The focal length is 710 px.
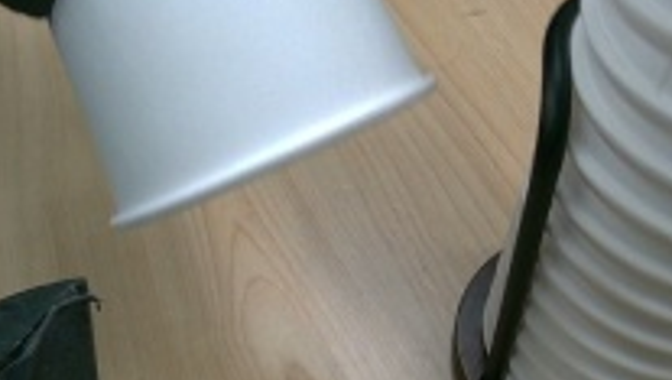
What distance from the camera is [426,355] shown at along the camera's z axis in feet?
0.84

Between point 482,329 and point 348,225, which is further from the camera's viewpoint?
point 348,225

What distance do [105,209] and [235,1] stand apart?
7.54 inches

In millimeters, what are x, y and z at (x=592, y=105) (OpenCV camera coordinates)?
(55, -18, 153)

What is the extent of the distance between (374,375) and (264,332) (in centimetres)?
4.5

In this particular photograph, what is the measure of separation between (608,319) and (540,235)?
0.088ft

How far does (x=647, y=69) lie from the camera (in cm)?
13.7

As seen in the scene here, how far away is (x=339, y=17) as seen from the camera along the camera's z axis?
0.15 metres

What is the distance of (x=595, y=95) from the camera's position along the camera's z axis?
0.15 metres

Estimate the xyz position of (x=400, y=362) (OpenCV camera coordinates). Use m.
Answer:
(0.024, 0.063, 0.254)

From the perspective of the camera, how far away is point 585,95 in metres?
0.15

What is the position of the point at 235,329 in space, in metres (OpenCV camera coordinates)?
(-0.038, 0.053, 0.265)

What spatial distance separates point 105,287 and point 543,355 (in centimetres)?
17.2

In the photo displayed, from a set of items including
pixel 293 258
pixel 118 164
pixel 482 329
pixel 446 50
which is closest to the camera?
pixel 118 164

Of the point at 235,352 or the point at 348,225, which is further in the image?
the point at 348,225

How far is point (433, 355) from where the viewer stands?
10.10 inches

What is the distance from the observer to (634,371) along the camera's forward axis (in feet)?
0.59

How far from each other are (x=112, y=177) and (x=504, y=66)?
0.885 feet

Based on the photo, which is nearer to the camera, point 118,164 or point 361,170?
point 118,164

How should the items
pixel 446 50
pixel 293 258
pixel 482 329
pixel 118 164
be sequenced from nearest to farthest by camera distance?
pixel 118 164
pixel 482 329
pixel 293 258
pixel 446 50

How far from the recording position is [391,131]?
0.34 meters

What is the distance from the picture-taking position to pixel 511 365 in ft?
0.72
